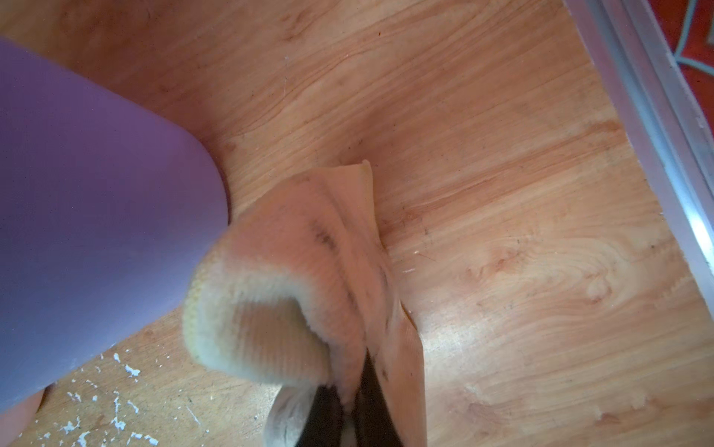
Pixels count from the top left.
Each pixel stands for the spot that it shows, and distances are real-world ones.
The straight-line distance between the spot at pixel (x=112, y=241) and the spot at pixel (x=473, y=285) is 216 mm.
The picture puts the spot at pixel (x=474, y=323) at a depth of 184 mm.
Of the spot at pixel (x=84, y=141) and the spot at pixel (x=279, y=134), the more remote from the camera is the spot at pixel (x=279, y=134).
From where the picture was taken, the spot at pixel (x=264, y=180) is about 211 mm away.
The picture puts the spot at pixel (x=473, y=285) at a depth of 183 mm.
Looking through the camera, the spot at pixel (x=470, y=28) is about 176 mm away.
